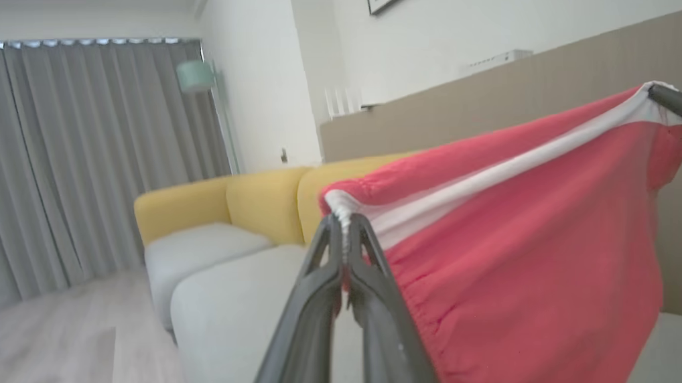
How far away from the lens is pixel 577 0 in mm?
958

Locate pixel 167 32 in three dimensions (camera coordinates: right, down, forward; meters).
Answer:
(-1.676, -1.537, 3.148)

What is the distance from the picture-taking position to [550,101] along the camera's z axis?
84.6cm

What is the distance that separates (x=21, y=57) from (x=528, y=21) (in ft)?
11.773

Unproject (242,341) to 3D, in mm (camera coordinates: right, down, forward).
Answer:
(-218, 333, 717)

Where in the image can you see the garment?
[516,264]

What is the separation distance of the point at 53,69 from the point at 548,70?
3.565m

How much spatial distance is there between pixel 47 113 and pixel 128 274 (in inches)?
59.12

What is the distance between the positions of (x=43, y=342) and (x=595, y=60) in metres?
2.660

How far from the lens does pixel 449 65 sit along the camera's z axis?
1373 millimetres

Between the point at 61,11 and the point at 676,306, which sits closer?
the point at 676,306

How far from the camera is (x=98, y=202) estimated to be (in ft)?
9.318

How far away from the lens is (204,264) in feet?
4.631

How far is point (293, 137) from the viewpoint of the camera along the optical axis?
2085 mm

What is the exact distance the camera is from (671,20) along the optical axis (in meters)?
0.619

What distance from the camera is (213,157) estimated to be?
3391 mm

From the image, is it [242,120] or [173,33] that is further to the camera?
[173,33]

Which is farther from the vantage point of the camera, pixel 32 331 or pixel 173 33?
pixel 173 33
